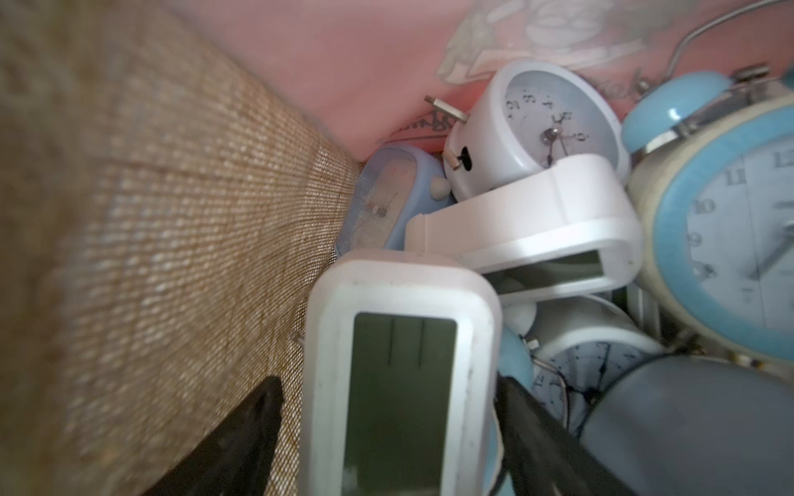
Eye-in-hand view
[INFO] gripper centering move for the white rectangular digital alarm clock @ 404,365: Right by 0.1 inches, then up by 1.1 inches
